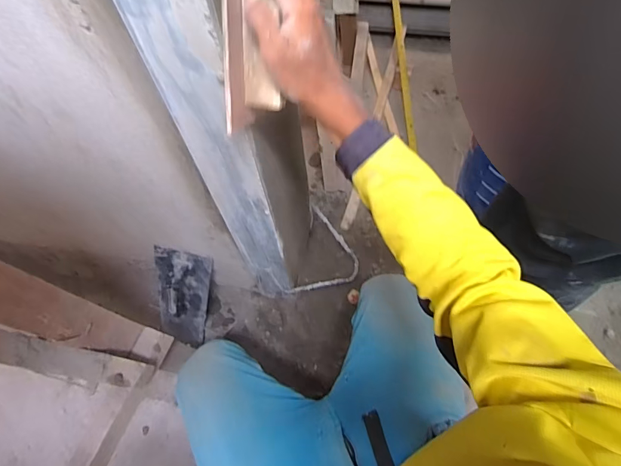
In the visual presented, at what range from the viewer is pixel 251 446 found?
591mm

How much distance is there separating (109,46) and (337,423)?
1.810ft

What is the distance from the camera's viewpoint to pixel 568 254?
59.6 centimetres

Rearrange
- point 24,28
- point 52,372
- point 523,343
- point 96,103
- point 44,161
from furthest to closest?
point 44,161 > point 52,372 > point 96,103 > point 24,28 > point 523,343

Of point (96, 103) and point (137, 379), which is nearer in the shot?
point (96, 103)

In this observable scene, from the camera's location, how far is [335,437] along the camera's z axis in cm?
57.9

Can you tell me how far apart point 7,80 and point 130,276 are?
56.8cm

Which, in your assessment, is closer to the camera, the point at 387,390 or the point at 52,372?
the point at 52,372

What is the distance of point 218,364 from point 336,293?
0.373 meters

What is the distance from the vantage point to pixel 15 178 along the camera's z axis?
25.90 inches

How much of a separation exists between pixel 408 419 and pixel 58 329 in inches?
19.33

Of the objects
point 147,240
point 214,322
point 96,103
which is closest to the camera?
point 96,103

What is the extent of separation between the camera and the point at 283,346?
926 mm

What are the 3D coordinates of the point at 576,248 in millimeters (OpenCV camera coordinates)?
(399, 23, 585)

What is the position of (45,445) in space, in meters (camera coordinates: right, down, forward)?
(-0.568, 0.455, 0.864)

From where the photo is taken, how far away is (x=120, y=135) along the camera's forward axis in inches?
19.32

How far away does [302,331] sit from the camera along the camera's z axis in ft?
3.067

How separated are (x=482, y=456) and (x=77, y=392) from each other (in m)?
0.907

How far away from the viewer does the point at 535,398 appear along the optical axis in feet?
0.901

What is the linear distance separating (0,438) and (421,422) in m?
0.880

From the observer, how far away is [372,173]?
37.4cm

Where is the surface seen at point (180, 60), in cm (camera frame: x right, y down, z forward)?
(-11.1, -14.7, 34.1)

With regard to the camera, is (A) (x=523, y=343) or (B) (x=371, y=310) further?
(B) (x=371, y=310)
